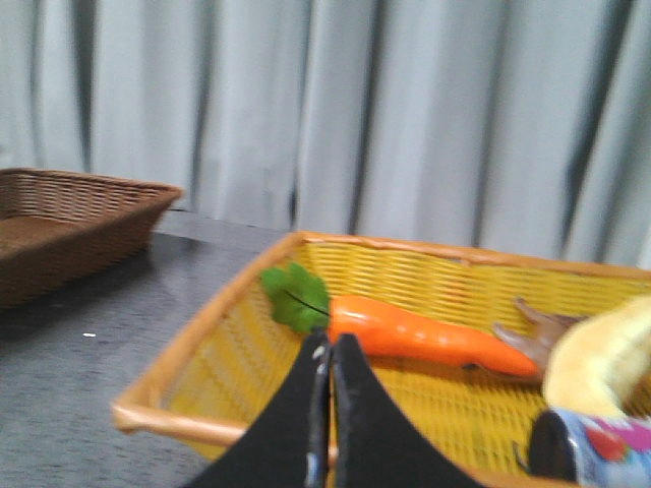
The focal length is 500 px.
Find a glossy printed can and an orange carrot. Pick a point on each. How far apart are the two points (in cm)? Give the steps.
Glossy printed can: at (584, 449), depth ≈ 21.1 cm
Orange carrot: at (388, 330), depth ≈ 34.3 cm
Difference in the image plane ≈ 7.1 cm
Depth difference = 34.3 − 21.1 = 13.2 cm
Straight-line distance = √(difference in the image plane² + depth difference²) = √(7.1² + 13.2²) = 15.0 cm
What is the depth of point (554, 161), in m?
0.583
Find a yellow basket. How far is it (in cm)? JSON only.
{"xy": [199, 395], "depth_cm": 23.8}
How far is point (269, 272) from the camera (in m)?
0.348
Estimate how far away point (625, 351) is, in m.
0.298
